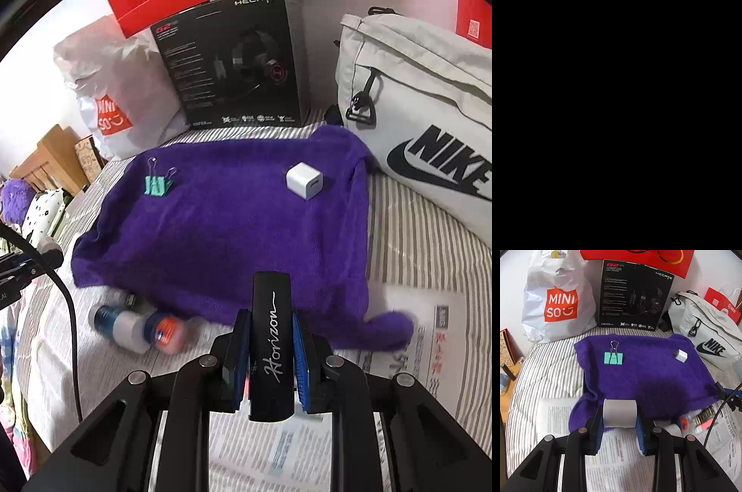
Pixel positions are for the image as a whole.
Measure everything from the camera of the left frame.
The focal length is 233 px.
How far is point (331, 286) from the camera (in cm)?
19.3
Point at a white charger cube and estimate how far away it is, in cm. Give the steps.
Pixel: (304, 181)
Edges: (288, 169), (320, 191)
Apparent size = sqrt((320 - 288)**2 + (191 - 169)**2) = 39 px
Real size ~ 4.1 cm
Distance from the camera = focal length * real size / apparent size = 233 * 4.1 / 39 = 24.5 cm
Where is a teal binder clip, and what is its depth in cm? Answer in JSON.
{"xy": [158, 184], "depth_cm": 28.5}
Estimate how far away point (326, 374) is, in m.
0.073
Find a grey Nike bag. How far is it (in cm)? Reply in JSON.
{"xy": [452, 132], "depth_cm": 14.3}
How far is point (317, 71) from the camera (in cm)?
29.6
